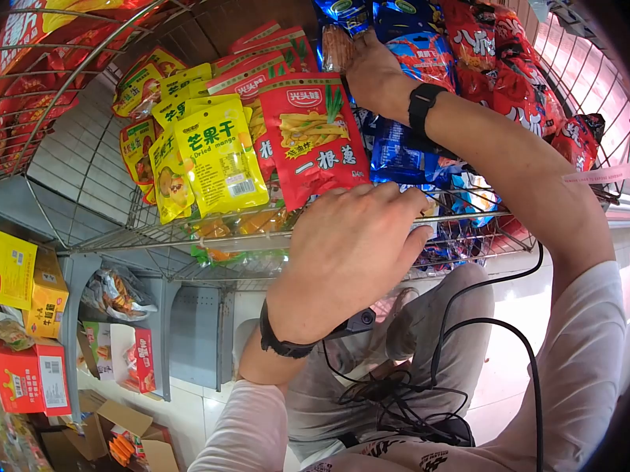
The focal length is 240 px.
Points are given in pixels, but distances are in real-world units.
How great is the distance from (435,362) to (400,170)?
261 millimetres

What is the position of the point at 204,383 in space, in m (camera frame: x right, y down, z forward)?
(-0.483, 0.674, 0.862)

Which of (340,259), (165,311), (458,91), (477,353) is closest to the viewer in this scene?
(340,259)

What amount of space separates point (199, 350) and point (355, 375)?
65.5 cm

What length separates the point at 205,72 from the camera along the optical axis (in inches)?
14.54

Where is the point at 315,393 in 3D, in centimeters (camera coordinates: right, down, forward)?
(0.9, 31.3, 41.0)

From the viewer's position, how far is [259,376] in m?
0.282

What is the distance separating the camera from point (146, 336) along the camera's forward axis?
1.771ft

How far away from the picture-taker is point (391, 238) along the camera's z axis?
165 mm

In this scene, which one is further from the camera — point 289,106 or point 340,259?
point 289,106

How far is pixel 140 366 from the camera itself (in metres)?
0.481

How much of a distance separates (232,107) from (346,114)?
0.180 metres

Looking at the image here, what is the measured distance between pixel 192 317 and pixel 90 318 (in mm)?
467

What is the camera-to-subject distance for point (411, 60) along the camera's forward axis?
0.789 feet

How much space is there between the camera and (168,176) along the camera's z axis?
14.04 inches

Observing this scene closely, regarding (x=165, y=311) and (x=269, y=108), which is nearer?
(x=269, y=108)

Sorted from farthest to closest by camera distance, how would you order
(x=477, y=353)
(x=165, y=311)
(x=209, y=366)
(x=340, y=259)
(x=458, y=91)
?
(x=209, y=366) > (x=165, y=311) > (x=477, y=353) > (x=458, y=91) > (x=340, y=259)

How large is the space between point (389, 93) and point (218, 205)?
0.955ft

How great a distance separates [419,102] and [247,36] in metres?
0.384

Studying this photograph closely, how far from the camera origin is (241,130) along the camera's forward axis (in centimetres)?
32.9

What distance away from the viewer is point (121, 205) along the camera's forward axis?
436 mm

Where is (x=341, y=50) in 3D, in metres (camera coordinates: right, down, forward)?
(0.059, -0.343, 0.350)
